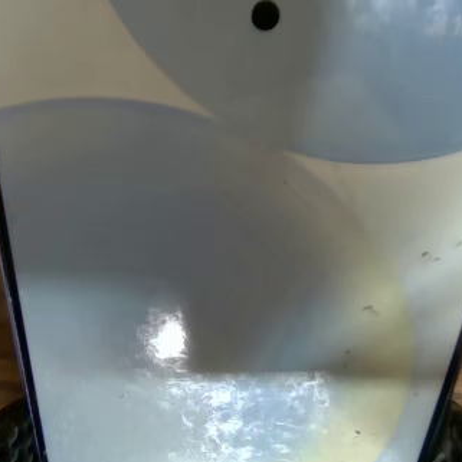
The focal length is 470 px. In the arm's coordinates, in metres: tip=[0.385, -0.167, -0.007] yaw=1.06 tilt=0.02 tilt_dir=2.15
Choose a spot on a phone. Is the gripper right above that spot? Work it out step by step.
Phone: at (258, 156)
Where the gripper would land: (210, 425)
Offset right in the image ≈ 0.006 m
Offset up in the image ≈ 0.056 m
Image right, in the arm's axes = (cos(yaw), sin(yaw)) = (cos(1.06), sin(1.06)) = (0.489, 0.872)
Image up, in the arm's axes = (-sin(yaw), cos(yaw)) = (-0.872, 0.489)
Move = offset right × image right + offset up × image up = 0.006 × (0.489, 0.872) + 0.056 × (-0.872, 0.489) = (-0.046, 0.033) m
Target = tip + move = (0.385, -0.167) + (-0.046, 0.033) = (0.339, -0.134) m
Length of the move = √((-0.046)² + 0.033²) = 0.057 m
Lined up (within 0.02 m)? 0.057 ≥ 0.02, so no
